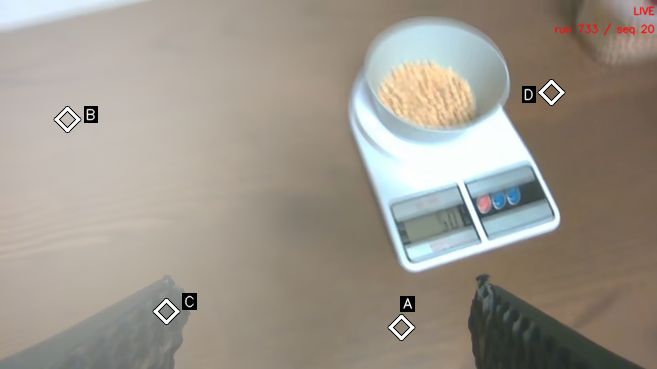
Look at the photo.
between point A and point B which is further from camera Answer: Point B.
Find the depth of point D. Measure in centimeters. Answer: 37.1 centimetres.
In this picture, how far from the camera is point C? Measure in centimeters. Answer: 9.3 centimetres.
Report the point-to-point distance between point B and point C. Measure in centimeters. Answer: 41.0 centimetres.
